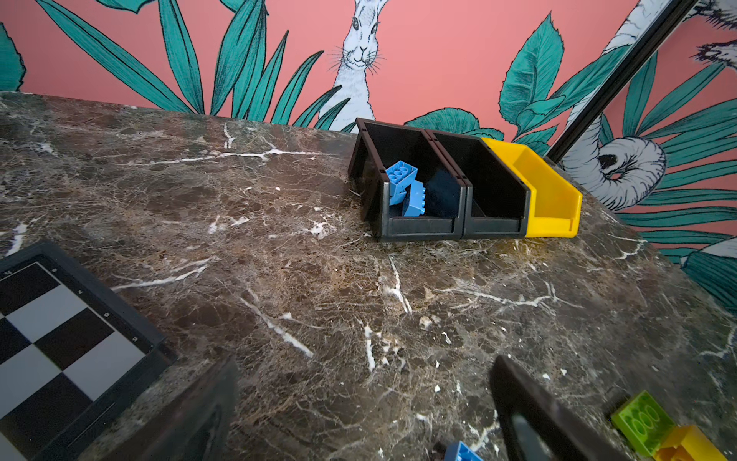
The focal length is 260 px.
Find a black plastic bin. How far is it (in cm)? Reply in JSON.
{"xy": [387, 143], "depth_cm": 41.6}
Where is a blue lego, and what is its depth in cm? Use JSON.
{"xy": [413, 208], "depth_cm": 35.5}
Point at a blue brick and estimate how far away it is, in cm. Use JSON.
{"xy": [403, 173], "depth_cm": 37.9}
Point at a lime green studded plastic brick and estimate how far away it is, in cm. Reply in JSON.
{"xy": [641, 418], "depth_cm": 26.1}
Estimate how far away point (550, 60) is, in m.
0.584
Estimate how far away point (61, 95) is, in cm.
38.4
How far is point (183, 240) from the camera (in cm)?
26.6
